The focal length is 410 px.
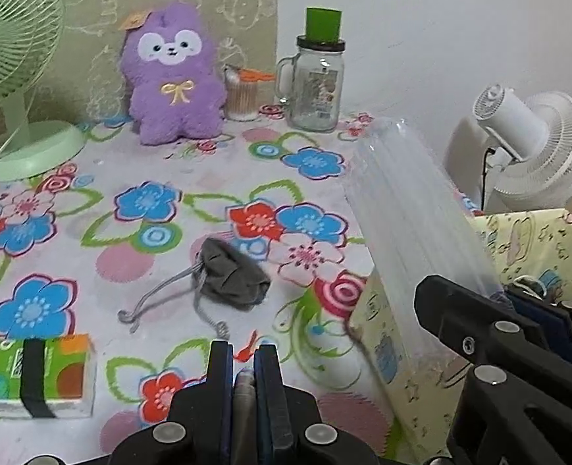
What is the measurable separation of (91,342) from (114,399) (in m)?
0.043

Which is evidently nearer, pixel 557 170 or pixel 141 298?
pixel 141 298

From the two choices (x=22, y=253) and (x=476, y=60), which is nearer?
(x=22, y=253)

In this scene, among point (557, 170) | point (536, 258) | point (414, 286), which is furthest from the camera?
point (557, 170)

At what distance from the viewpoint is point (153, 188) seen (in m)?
0.446

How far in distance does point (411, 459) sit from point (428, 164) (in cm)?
18.5

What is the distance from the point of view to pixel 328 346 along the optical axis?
29.0 centimetres

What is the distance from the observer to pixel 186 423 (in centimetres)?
7.9

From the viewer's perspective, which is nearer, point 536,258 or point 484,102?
point 536,258

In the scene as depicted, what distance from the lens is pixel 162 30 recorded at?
0.524 meters

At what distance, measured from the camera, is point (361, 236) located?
404mm

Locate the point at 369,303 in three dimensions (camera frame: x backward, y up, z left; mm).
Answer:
(-266, -47, -57)

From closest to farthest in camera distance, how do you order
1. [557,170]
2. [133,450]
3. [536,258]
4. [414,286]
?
1. [133,450]
2. [414,286]
3. [536,258]
4. [557,170]

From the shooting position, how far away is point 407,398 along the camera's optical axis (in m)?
0.221

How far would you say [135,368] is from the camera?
0.841 feet

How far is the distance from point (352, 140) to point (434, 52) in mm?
353

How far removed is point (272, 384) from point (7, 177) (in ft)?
1.696

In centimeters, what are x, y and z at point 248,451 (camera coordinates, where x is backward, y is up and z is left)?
(-10.3, -6.2, 0.9)

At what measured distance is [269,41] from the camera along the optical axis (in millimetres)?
650

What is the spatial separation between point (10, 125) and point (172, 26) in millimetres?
278

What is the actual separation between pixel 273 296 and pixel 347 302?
0.061 metres

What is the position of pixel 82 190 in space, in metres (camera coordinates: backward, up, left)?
(-0.437, 0.053, 0.240)

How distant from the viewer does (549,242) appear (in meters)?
0.304
